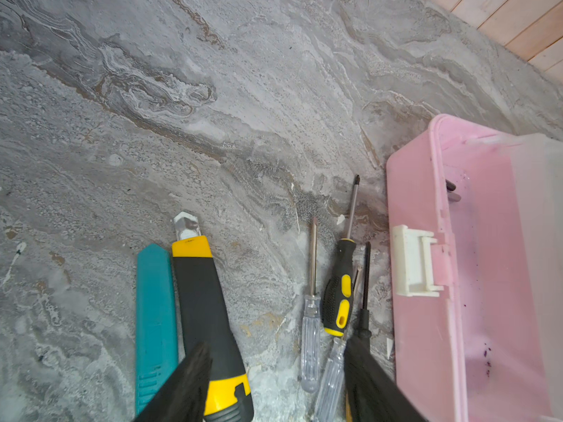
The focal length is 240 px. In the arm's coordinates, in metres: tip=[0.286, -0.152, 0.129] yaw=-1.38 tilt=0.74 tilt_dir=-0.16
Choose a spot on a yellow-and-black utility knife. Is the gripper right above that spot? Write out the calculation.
Yellow-and-black utility knife: pixel (204, 323)
Going straight down, the gripper lands at: (232, 312)
Gap right in the image ≈ -0.023 m
Gap up in the image ≈ -0.005 m
Image right, in the arm's axes = (cos(yaw), sin(yaw)) = (cos(-1.38), sin(-1.38)) = (0.190, -0.982)
Image up, in the arm's axes = (-sin(yaw), cos(yaw)) = (0.982, 0.190)
Move = gap right × image right + gap up × image up = -0.023 × (0.190, -0.982) + (-0.005) × (0.982, 0.190) = (-0.009, 0.022) m
Target = tip + move = (0.286, -0.152) + (-0.009, 0.022) = (0.277, -0.130) m
Length of the move = √((-0.009)² + 0.022²) = 0.024 m
Lined up (within 0.02 m)? 0.024 ≥ 0.02, so no
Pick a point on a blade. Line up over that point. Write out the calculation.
Blade: pixel (186, 223)
Going straight down, the gripper lands at: (232, 312)
Gap right in the image ≈ -0.042 m
Gap up in the image ≈ 0.070 m
Image right, in the arm's axes = (cos(yaw), sin(yaw)) = (cos(-1.38), sin(-1.38)) = (0.190, -0.982)
Image up, in the arm's axes = (-sin(yaw), cos(yaw)) = (0.982, 0.190)
Move = gap right × image right + gap up × image up = -0.042 × (0.190, -0.982) + 0.070 × (0.982, 0.190) = (0.061, 0.055) m
Target = tip + move = (0.286, -0.152) + (0.061, 0.055) = (0.347, -0.097) m
Length of the move = √(0.061² + 0.055²) = 0.082 m
Lined up already (within 0.02 m)? 0.082 ≥ 0.02, so no
